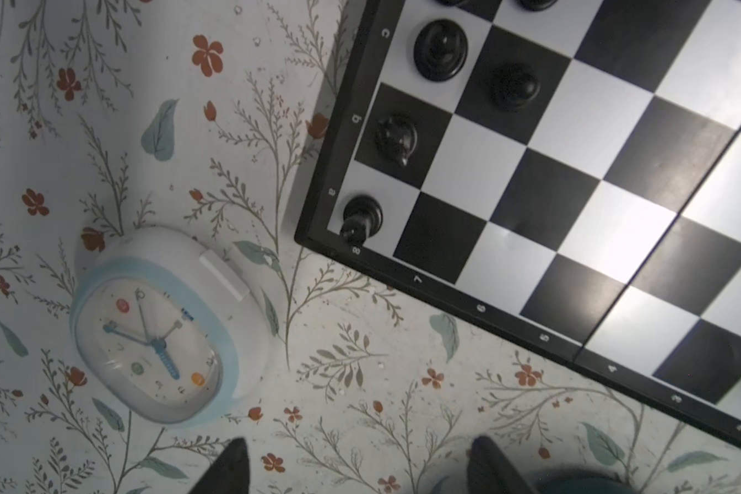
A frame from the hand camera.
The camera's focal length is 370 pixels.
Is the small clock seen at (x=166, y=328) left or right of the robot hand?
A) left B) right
A
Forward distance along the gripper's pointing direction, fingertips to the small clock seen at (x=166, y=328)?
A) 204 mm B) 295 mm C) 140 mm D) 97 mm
D
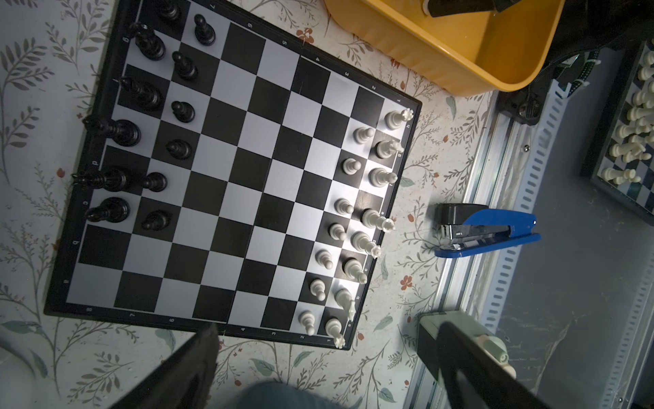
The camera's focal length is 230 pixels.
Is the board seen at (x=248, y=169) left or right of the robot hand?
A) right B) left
B
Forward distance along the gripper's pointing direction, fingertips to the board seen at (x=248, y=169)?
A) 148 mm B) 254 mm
A
